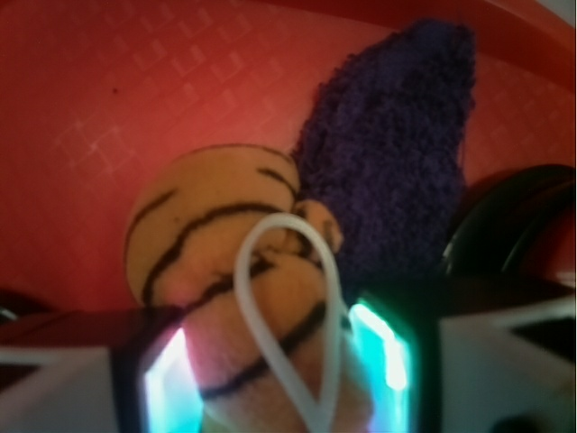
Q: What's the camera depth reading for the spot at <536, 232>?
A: 2.4 inches
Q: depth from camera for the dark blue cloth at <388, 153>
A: 2.7 inches
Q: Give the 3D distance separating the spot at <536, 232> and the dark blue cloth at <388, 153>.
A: 1.5 inches
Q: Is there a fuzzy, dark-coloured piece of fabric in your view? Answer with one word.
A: Yes
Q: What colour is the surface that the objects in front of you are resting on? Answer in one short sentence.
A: The surface is red.
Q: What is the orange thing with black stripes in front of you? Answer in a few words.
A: A tiger-striped plush toy
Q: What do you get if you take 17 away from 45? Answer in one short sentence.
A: Taking 17 away from 45 leaves 28.
